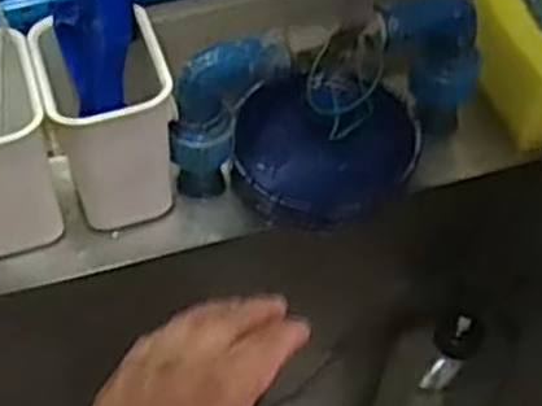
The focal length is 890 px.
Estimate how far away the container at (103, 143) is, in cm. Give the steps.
Opposite edges: (51, 16), (106, 232)
Actual size ≈ 13.9 cm
Size in pixels = sqrt((106 - 51)^2 + (232 - 16)^2) = 223 px
Depth = focal length * actual size / size in pixels = 890 * 13.9 / 223 = 55.5 cm
